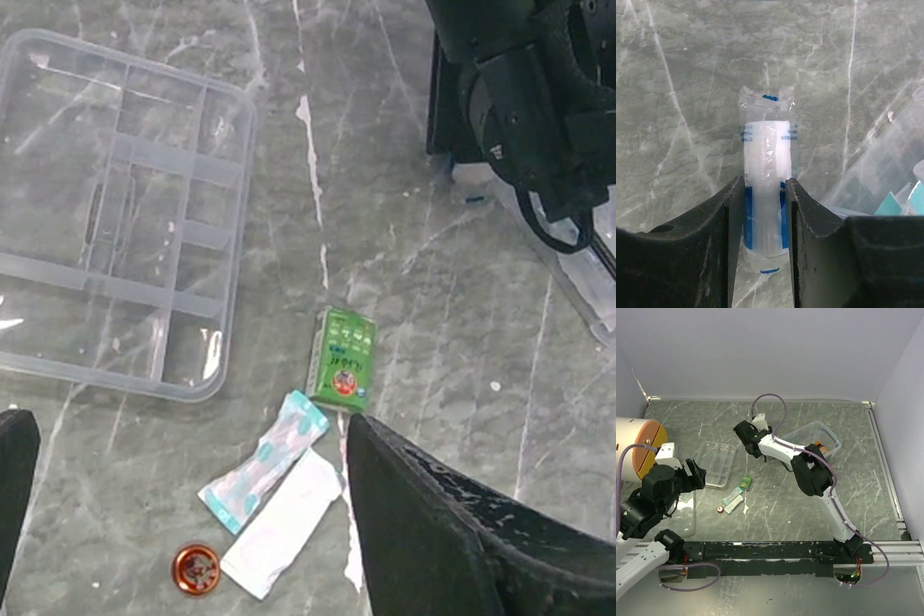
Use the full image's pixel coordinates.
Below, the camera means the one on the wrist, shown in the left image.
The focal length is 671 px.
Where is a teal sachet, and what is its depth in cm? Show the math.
Pixel: (265, 460)
Edge pixels: (215, 516), (315, 406)
Size in pixels = √((315 − 215)² + (516 − 406)²) = 149 px
Real size ≈ 8.6 cm
Distance from the camera = focal length × real size / size in pixels = 671 × 8.6 / 149 = 38.7 cm
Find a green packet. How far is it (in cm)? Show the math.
Pixel: (349, 357)
Edge pixels: (334, 408), (350, 312)
Size in pixels = √((350 − 334)² + (408 − 312)²) = 97 px
Real size ≈ 6.0 cm
Distance from the camera = focal length × real size / size in pixels = 671 × 6.0 / 97 = 41.5 cm
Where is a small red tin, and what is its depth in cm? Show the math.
Pixel: (197, 569)
Edge pixels: (197, 545), (197, 596)
Size in pixels = 596 − 545 = 51 px
Real size ≈ 2.6 cm
Distance from the camera = focal length × real size / size in pixels = 671 × 2.6 / 51 = 34.2 cm
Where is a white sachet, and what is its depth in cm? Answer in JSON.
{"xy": [284, 522], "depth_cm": 37.6}
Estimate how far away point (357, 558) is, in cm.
38.8
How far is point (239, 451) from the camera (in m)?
0.386
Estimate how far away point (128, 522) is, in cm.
35.9
